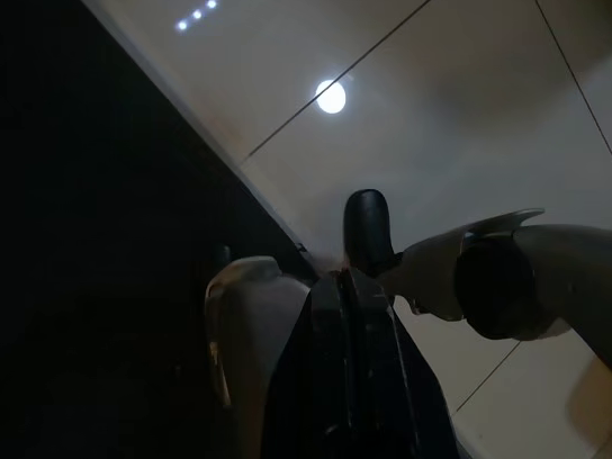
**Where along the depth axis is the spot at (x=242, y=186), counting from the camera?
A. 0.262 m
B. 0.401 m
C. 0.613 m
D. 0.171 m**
C.

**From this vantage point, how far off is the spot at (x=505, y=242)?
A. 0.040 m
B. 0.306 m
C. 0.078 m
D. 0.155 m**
B.

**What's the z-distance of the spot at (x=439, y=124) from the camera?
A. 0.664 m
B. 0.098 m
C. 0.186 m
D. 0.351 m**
A.

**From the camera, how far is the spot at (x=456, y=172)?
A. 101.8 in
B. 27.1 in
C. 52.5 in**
B.

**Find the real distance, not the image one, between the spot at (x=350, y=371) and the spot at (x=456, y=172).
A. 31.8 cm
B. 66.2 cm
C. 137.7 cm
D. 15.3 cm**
B.

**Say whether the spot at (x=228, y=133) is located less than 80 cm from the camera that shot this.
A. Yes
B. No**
A.

